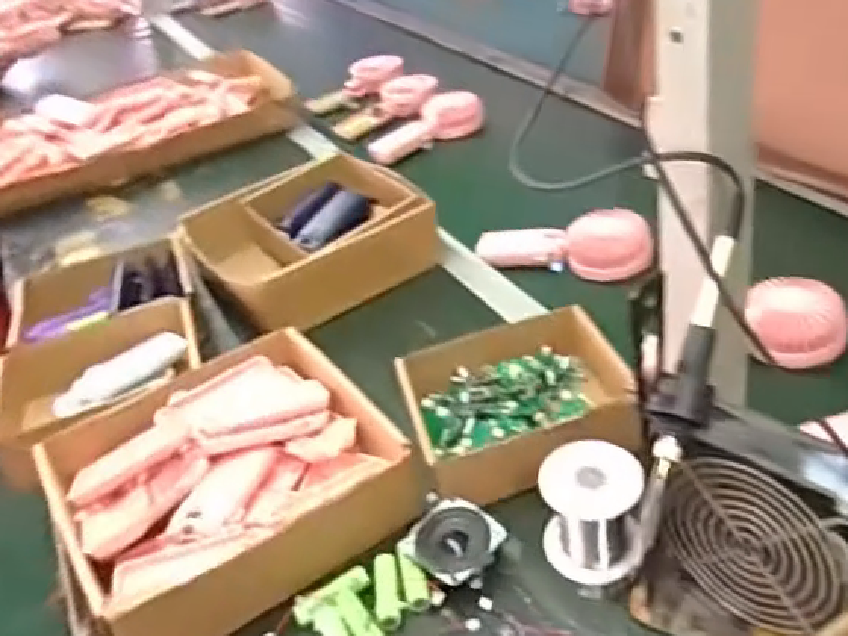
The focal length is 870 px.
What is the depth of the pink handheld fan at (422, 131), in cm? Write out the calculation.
Edge pixels: (367, 147), (484, 104)
Physical size: about 18.1 cm
Size in pixels = sqrt((484 - 367)^2 + (147 - 104)^2) = 125 px
Depth = focal length * physical size / size in pixels = 870 * 18.1 / 125 = 126.0 cm
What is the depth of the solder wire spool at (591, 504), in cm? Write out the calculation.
Edge pixels: (591, 439), (591, 587)
Physical size: about 9.8 cm
Size in pixels = 587 - 439 = 148 px
Depth = focal length * physical size / size in pixels = 870 * 9.8 / 148 = 57.6 cm
